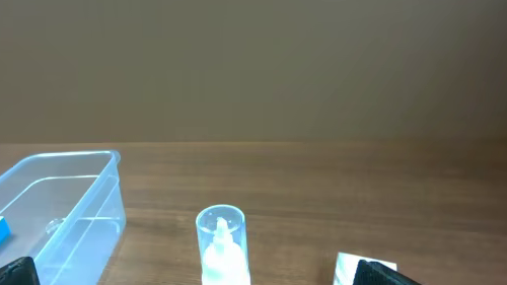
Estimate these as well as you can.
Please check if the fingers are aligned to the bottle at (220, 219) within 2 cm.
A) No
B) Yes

A)

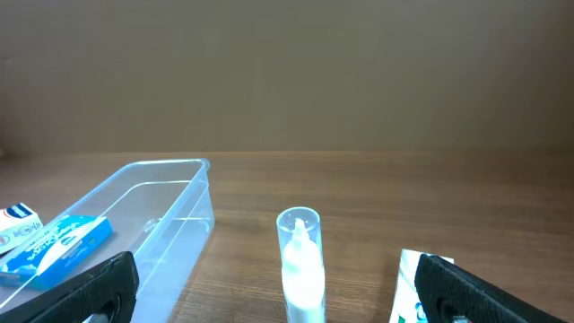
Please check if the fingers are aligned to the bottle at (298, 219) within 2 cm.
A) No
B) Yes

A)

